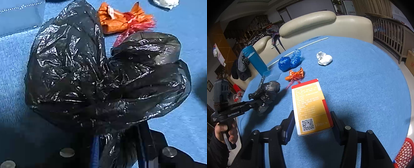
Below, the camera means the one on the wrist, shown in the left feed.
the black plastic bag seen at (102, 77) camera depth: 10.5 centimetres.
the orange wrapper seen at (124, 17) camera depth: 23.1 centimetres.
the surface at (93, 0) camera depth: 26.8 centimetres.
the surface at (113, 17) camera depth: 22.6 centimetres.
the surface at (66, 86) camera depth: 10.1 centimetres.
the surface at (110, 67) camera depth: 10.9 centimetres.
